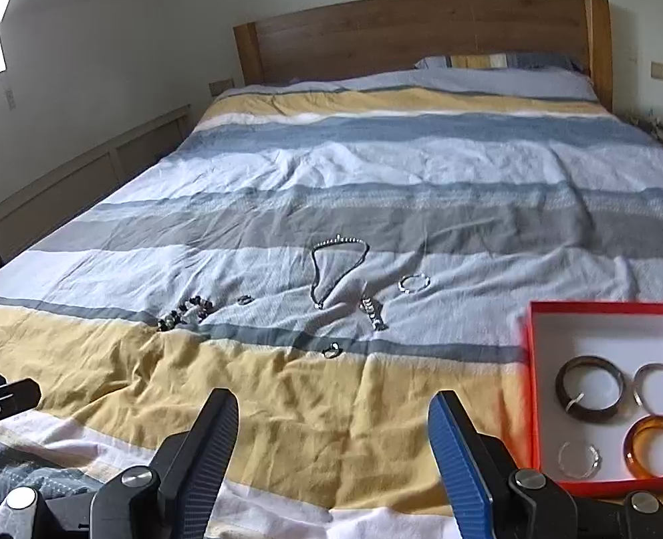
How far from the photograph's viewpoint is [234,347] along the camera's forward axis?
46.8 cm

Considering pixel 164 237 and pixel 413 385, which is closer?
pixel 413 385

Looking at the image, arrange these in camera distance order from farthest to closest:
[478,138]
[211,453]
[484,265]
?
[478,138] → [484,265] → [211,453]

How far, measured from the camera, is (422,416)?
34.5 cm

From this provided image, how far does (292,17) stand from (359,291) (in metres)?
1.842

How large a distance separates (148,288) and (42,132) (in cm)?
137.4

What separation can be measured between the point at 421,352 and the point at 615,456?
22.5cm

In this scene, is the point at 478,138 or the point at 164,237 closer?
the point at 164,237

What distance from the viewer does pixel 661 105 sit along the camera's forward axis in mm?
1450

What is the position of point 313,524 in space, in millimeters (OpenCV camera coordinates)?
(-14, 197, 277)

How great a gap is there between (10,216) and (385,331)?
1613mm

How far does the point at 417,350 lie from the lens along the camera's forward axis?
42.2 centimetres

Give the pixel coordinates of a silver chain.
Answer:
[374, 311]

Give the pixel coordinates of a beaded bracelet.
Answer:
(184,313)

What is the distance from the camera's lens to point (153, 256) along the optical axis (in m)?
0.697

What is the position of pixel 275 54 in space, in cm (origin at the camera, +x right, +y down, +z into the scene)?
(-28.9, -112.1, 193.0)

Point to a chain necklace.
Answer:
[339, 270]

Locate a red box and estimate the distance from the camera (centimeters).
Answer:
[534, 370], 32.6 centimeters

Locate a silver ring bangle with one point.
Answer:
(661, 389)

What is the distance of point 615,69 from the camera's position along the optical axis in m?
1.467

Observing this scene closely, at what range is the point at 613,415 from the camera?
0.298 metres

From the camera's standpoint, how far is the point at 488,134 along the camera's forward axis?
105.0cm

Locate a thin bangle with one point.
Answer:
(414, 283)
